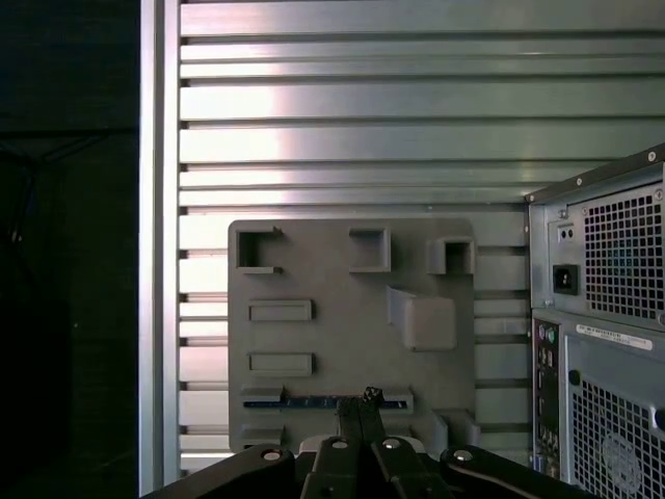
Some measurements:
The surface at (79, 236) is it farther from camera than the grey holder tray located at (333, 281)? yes
Give me the range from the camera to the surface at (493, 74). (in metres) Roughly is fine. approximately 0.38 metres
Is the surface at (207, 130) at less than 0.5 metres from the camera? yes
Which is nearer to us in this shot, the surface at (185, 481) or the surface at (28, 127)? the surface at (185, 481)
What is the distance between the camera and the surface at (75, 23) in metres? Roughly is fine. approximately 1.21 metres
distance camera the surface at (444, 234)
(in metres) Roughly is fine. approximately 0.37 metres
